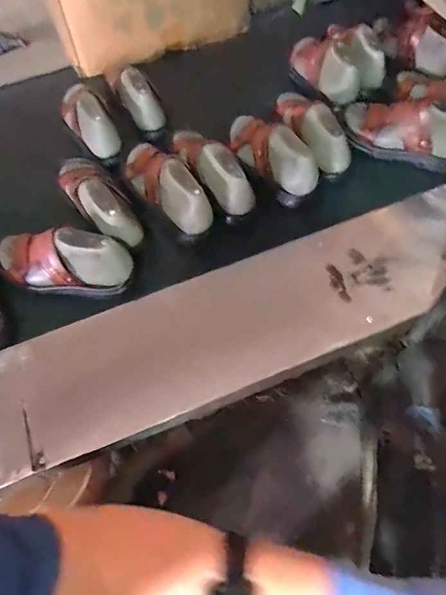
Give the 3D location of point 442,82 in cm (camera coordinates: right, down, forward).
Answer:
(46.3, -45.3, 87.5)

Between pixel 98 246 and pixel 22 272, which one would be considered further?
pixel 22 272

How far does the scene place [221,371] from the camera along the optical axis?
3.275 feet

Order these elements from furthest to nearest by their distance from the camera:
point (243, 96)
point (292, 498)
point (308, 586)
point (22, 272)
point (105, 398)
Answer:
point (243, 96) → point (292, 498) → point (105, 398) → point (22, 272) → point (308, 586)

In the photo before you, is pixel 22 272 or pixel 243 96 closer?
pixel 22 272

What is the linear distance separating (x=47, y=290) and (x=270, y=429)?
0.786m

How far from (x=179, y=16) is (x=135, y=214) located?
642mm

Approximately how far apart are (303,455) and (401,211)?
2.523 ft

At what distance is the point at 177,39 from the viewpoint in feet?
3.530

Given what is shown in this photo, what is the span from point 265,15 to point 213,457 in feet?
4.330

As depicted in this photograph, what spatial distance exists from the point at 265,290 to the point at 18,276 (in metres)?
0.494

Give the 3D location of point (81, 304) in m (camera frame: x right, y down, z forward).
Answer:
(-0.262, 0.012, 0.768)

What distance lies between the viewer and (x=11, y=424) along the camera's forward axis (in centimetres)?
78.1

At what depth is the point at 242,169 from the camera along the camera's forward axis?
77.8 cm

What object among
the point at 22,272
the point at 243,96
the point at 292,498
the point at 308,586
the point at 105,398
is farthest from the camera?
the point at 243,96

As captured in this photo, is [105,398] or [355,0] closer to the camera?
[105,398]

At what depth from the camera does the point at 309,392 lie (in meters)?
1.250

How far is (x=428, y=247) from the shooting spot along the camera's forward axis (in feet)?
2.565

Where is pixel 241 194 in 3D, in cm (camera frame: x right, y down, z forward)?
(3.5, -19.3, 77.6)

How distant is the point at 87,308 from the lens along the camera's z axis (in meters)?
0.766

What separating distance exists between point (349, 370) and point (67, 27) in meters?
1.211

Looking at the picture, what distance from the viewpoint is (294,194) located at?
821mm

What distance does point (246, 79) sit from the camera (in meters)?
1.340
